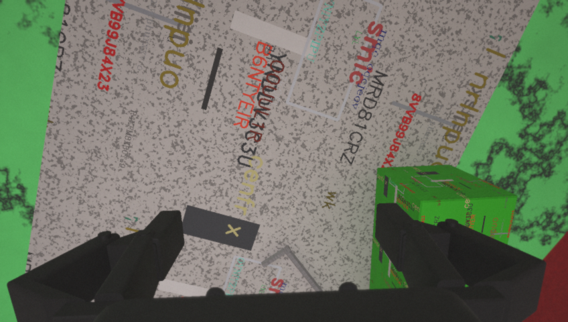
Query: Is the hex key at (x=295, y=262) within 4 cm of the gripper's line of approach? True or false?
Result: False
Query: sideways offset the spot at pixel (x=3, y=13) vs gripper
Result: Left 16.0 cm
Query: Side offset from my fingertips to the spot at pixel (x=81, y=118)?
Result: Left 12.7 cm
Query: can u tell if the spot at pixel (x=427, y=54) is left or right of gripper
Result: Right
Query: In its own camera frame, must the tool tip rise or drop to point straight at the spot at pixel (x=81, y=118)?
Result: Up
Query: How far into the scene is the hex key at (x=295, y=262), counting from the camera?
Result: 22.9 cm
